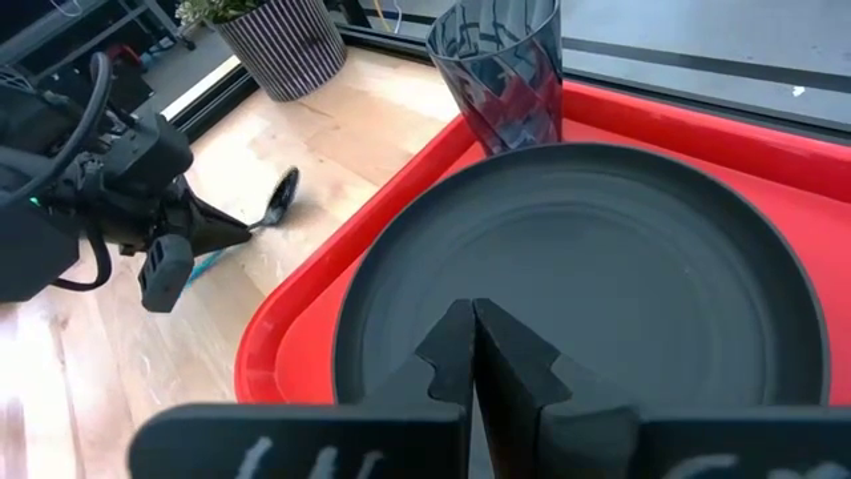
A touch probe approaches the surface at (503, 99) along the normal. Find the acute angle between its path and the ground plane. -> 5 deg
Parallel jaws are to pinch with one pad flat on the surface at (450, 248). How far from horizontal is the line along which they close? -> 78 deg
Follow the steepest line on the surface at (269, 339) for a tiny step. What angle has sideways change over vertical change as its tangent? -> 31 deg
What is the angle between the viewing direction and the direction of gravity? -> 42 deg
